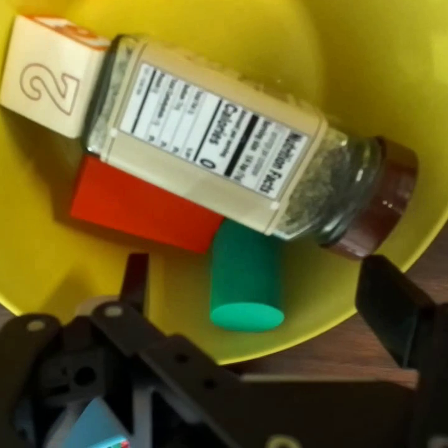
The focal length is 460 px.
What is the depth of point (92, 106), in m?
0.155
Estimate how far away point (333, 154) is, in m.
0.148
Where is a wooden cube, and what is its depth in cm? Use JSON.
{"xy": [43, 81], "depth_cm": 15.3}
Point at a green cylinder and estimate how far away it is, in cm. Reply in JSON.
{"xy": [245, 274], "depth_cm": 18.0}
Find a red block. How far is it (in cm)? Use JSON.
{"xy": [142, 205], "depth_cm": 18.6}
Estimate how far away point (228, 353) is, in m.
0.182
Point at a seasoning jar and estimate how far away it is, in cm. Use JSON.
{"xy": [201, 133], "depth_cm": 15.0}
